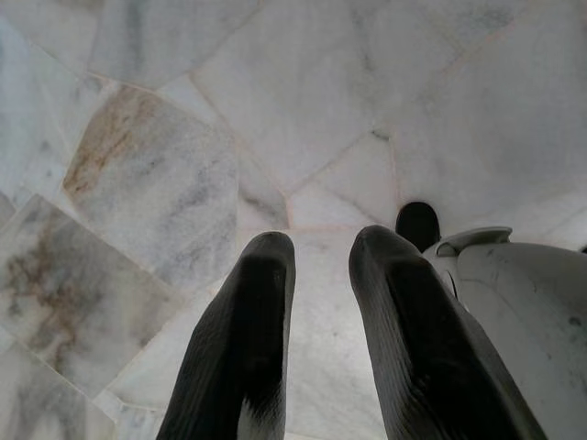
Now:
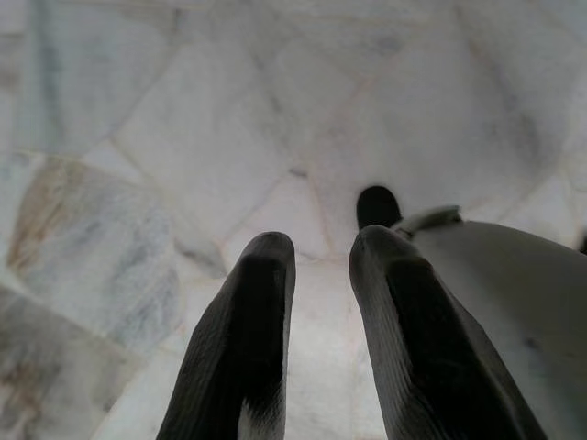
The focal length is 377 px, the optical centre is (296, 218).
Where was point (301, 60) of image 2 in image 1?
[402, 21]
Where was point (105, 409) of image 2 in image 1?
[141, 343]
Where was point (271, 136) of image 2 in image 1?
[357, 94]
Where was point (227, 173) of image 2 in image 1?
[305, 126]
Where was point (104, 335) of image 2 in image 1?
[151, 271]
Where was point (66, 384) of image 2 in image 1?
[105, 313]
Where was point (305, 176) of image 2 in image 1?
[387, 140]
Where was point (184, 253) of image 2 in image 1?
[248, 200]
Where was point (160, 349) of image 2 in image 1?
[206, 292]
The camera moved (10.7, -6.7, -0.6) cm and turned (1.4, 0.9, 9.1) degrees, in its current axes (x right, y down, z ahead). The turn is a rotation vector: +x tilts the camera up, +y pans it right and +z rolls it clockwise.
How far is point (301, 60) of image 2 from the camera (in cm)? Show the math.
Match in image 1: (402, 21)
Lens distortion: small
Corrected for the turn = (402, 21) rotated by (-1.4, -0.9, -9.1) degrees = (363, 20)
Shift in x = 363 - 301 = 62 px
Pixels from centre = 363 - 296 = 67 px
Depth = (focal length * move right - pixels from centre * move ahead) / shift = (377 * 10.7 - 67 * (-0.6)) / 62 = (4033.9 - (-40.2)) / 62 = 4074.1 / 62 = 65.7 cm
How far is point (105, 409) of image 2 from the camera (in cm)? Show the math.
Match in image 1: (141, 343)
Lens distortion: small
Corrected for the turn = (141, 343) rotated by (-1.4, -0.9, -9.1) degrees = (155, 378)
Shift in x = 155 - 105 = 50 px
Pixels from centre = 155 - 296 = -141 px
Depth = (focal length * move right - pixels from centre * move ahead) / shift = (377 * 10.7 - (-141) * (-0.6)) / 50 = (4033.9 - 84.6) / 50 = 3949.3 / 50 = 79.0 cm
